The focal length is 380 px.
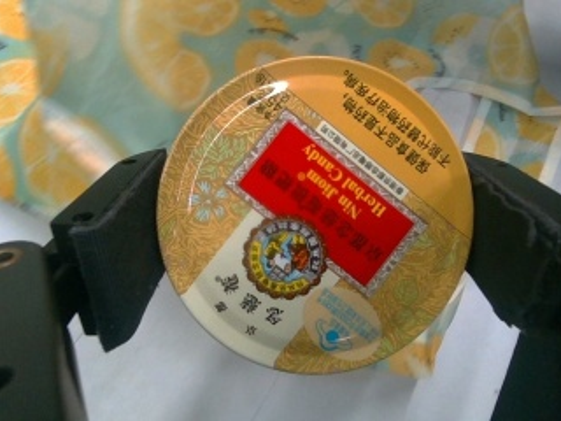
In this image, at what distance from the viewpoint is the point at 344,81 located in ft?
0.24

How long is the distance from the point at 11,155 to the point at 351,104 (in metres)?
0.20

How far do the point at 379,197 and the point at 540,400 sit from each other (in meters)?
0.21

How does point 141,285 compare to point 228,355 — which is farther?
point 228,355

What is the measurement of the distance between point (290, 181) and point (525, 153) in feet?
0.78

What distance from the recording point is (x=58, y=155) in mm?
205

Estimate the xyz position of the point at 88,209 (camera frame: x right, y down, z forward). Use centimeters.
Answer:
(-3.2, 0.0, 6.3)

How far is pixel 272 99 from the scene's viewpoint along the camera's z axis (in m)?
0.07

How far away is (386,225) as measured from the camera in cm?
7.6

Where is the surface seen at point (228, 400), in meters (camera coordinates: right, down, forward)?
(-0.025, 0.093, 0.184)

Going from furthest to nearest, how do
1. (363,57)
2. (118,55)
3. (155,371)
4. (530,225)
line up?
1. (363,57)
2. (118,55)
3. (155,371)
4. (530,225)

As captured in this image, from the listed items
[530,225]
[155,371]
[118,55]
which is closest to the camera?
[530,225]

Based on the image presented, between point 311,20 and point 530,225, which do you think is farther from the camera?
point 311,20

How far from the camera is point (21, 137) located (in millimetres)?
205

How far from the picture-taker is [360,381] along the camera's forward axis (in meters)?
0.20

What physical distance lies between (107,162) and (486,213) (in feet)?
0.63

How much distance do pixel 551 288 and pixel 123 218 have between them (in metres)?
0.07

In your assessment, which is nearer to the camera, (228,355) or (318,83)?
(318,83)

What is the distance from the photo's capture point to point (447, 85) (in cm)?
26.5

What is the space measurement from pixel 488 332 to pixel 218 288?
7.84 inches

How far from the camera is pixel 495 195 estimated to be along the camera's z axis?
2.90 inches

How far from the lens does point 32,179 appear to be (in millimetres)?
199

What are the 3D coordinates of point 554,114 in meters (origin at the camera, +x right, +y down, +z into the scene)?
(0.180, -0.063, 0.245)
